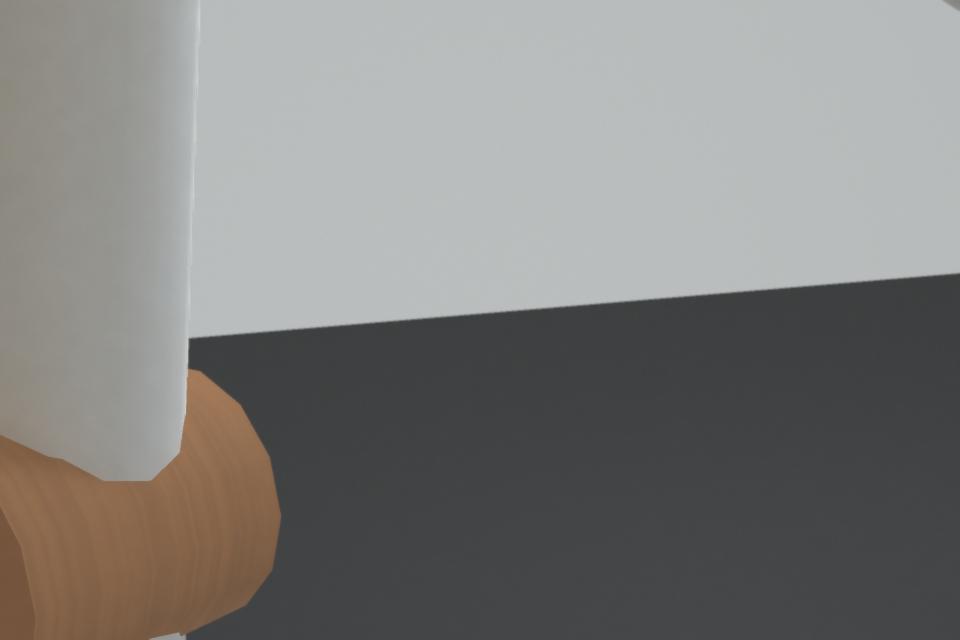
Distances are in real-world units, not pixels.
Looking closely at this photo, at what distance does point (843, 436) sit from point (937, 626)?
126.0cm

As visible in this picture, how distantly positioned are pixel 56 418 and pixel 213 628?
2.257 m

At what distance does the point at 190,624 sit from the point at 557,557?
2.527 metres

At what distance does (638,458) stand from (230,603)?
320.5 cm

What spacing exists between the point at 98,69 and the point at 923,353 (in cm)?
480.4

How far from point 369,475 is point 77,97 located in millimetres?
3094

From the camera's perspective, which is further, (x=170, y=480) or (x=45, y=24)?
(x=170, y=480)

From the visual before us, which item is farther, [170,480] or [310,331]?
[310,331]

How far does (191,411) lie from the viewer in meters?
0.397

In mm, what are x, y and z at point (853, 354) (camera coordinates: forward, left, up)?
(4790, -1334, -123)

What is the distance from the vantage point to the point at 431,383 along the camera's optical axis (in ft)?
14.075

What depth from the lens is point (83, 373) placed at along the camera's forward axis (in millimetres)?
351

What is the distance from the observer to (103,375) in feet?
1.158

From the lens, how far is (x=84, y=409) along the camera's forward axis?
0.354m

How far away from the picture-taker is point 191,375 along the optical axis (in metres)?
0.414

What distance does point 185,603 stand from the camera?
1.258 ft

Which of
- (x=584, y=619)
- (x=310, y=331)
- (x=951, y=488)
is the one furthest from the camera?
(x=310, y=331)

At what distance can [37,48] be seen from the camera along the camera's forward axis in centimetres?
32.7

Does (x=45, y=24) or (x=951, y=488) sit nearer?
(x=45, y=24)

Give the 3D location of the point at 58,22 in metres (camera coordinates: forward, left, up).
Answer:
(0.326, 0.102, 0.072)

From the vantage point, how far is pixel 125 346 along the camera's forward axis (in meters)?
0.355

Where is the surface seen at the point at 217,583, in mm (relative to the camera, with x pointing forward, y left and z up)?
(393, 77, -77)

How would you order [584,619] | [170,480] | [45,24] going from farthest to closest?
[584,619]
[170,480]
[45,24]
